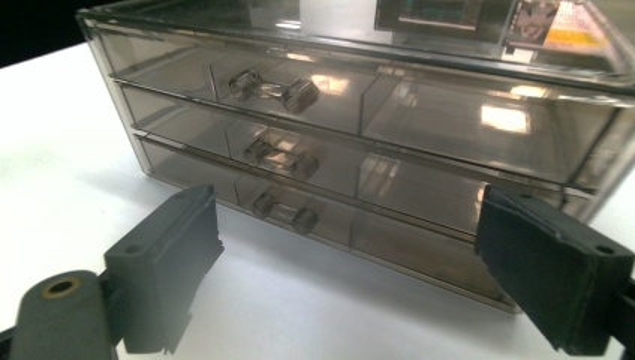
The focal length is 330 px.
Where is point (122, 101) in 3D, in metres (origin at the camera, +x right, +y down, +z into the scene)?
(-0.112, -0.046, 0.186)

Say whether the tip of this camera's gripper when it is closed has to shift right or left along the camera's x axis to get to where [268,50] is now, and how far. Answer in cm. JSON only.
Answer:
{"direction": "left", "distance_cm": 2.7}

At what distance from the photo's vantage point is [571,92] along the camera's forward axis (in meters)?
0.09

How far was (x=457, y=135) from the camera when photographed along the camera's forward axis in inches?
4.33

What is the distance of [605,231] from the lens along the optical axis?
7.00 inches

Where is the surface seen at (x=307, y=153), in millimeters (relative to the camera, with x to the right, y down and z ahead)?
(-4, -12, 145)

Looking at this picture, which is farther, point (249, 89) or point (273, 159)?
point (273, 159)

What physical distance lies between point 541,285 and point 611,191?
0.161ft

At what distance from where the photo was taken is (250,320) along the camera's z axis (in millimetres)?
143

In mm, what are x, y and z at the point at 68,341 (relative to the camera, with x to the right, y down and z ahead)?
(-38, 25, 49)

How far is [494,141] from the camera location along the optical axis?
0.345ft

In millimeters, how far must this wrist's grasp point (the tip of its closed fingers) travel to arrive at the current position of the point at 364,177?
30

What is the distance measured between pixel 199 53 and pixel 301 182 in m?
0.07

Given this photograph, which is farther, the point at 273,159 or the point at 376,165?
the point at 273,159

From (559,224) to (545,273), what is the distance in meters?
0.01

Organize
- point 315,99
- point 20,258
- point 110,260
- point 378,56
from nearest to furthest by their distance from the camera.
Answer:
point 110,260 → point 378,56 → point 315,99 → point 20,258

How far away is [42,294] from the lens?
0.06 meters

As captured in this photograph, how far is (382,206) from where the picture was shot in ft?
0.47

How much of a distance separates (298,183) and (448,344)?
0.10m

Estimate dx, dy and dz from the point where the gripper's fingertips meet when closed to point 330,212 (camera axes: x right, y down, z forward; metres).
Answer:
(-0.002, 0.007, 0.047)

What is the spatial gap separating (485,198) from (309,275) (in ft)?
0.31

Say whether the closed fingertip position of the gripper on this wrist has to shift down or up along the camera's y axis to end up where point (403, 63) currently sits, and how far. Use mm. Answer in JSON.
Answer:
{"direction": "up", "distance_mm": 46}

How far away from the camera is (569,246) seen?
2.57 inches

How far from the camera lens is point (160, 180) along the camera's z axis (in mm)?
217

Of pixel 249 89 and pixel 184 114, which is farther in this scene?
pixel 184 114

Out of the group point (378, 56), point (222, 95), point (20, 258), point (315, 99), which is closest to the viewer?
point (378, 56)
